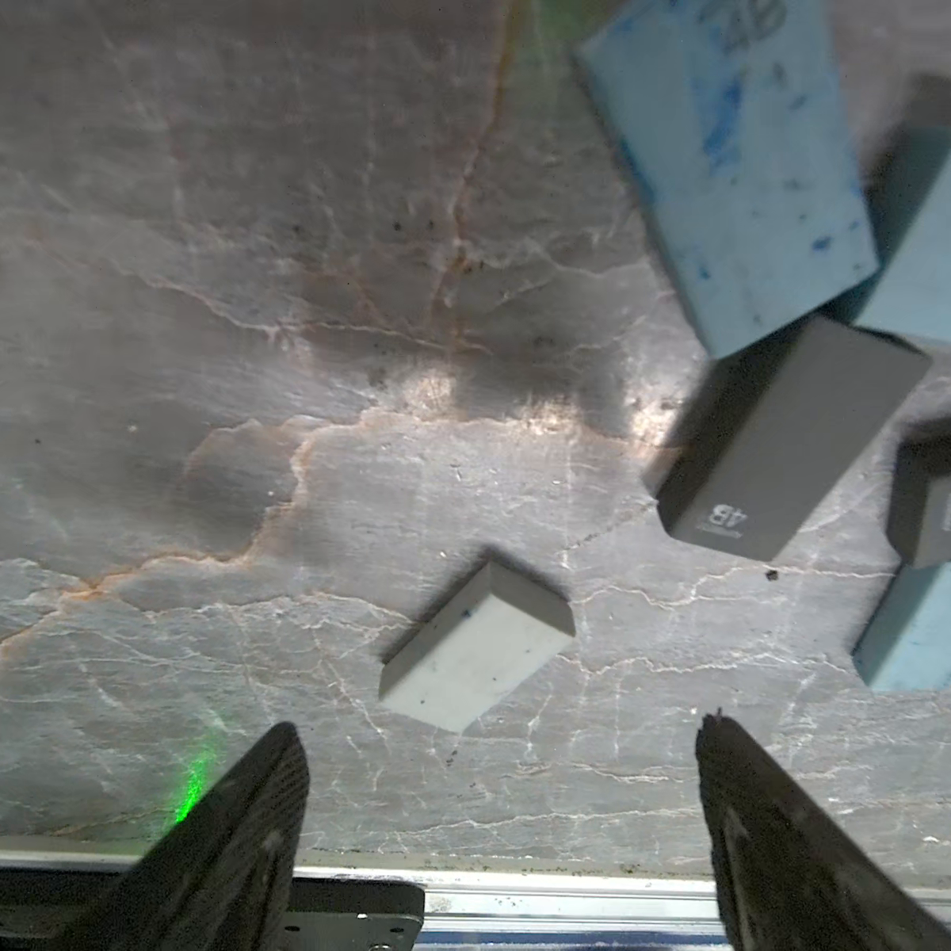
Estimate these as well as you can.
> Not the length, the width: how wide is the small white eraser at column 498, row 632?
Somewhere near 1.0 inches.
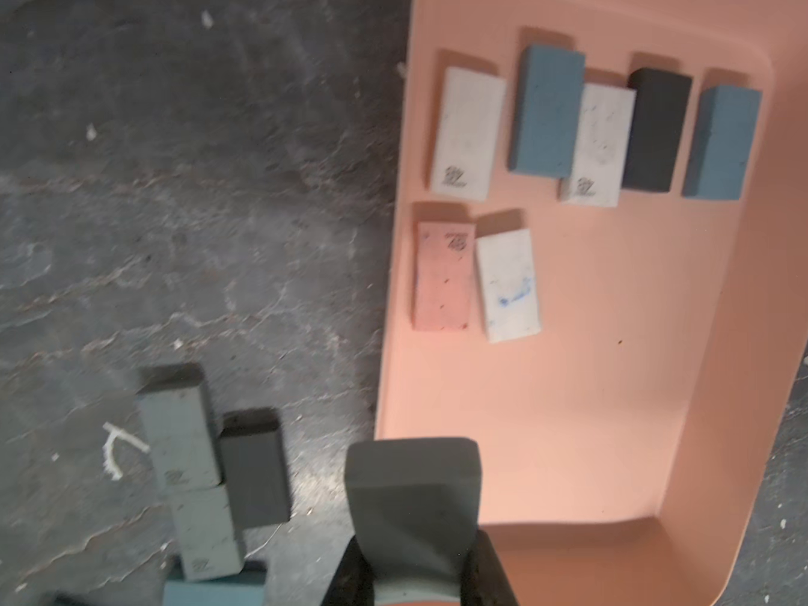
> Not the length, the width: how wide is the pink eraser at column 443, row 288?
Somewhere near 1.0 inches.
